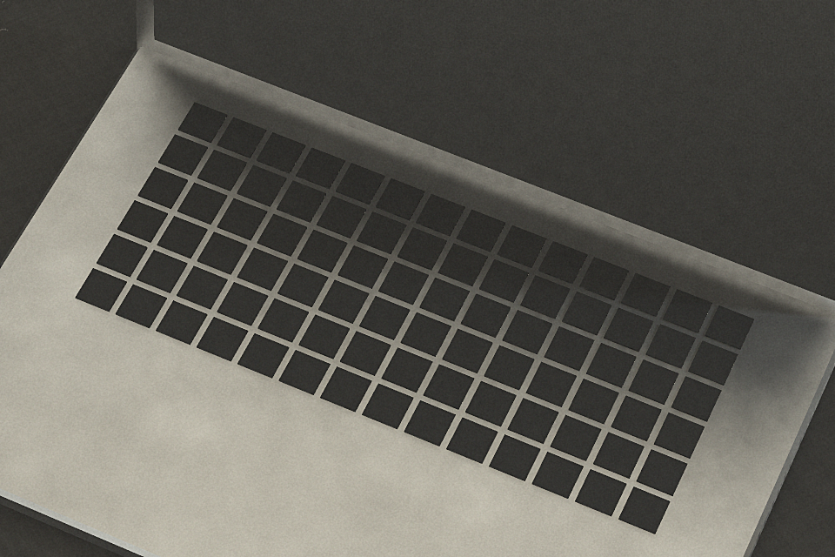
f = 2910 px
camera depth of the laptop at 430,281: 1232 mm
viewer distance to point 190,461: 1185 mm
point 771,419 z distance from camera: 1199 mm
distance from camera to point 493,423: 1196 mm
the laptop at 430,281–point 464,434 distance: 76 mm
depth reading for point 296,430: 1193 mm
